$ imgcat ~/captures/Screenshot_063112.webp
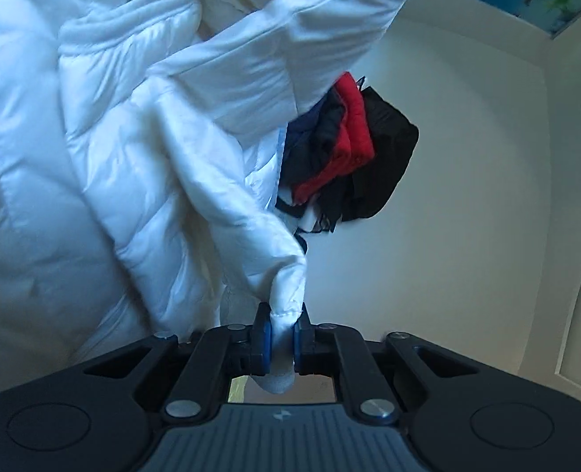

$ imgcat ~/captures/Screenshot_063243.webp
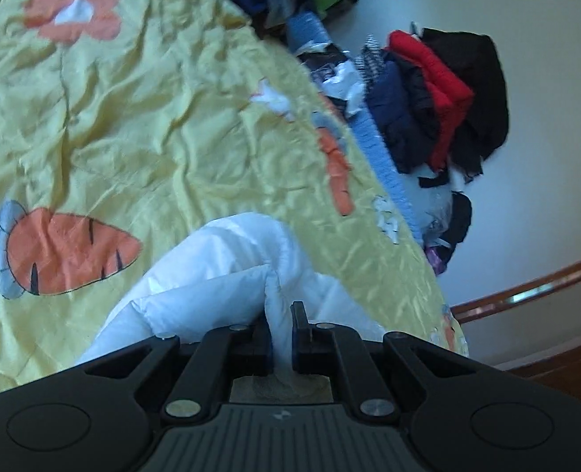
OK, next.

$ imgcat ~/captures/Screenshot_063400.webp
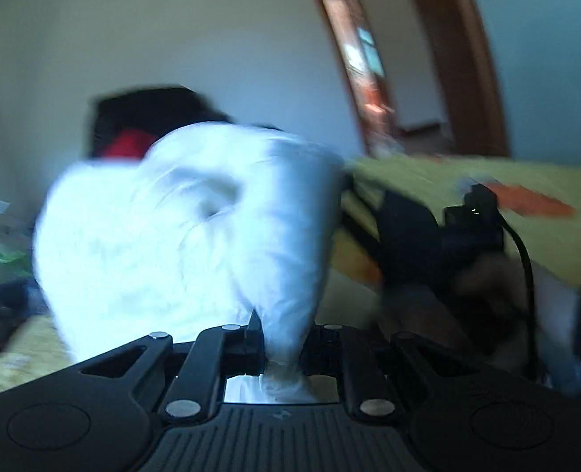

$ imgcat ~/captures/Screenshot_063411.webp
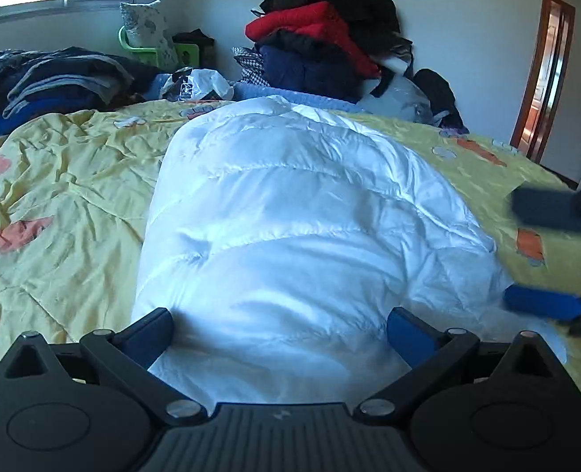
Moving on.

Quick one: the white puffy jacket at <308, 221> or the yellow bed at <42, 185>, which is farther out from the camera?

The yellow bed.

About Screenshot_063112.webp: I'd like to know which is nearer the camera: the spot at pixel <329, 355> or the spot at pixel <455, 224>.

The spot at pixel <329, 355>.

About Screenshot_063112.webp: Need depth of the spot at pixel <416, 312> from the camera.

About 2.21 m.

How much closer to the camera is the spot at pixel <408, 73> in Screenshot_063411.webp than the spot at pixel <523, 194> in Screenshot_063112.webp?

0.45 m.

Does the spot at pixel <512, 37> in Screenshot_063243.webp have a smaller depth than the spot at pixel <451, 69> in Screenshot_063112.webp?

Yes.

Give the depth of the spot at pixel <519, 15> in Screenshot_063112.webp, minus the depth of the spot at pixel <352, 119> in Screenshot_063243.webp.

0.90 m.

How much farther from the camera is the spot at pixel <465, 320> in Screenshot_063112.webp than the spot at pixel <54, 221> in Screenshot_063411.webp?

1.94 m.

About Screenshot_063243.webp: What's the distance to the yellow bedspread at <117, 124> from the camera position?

About 0.20 m.

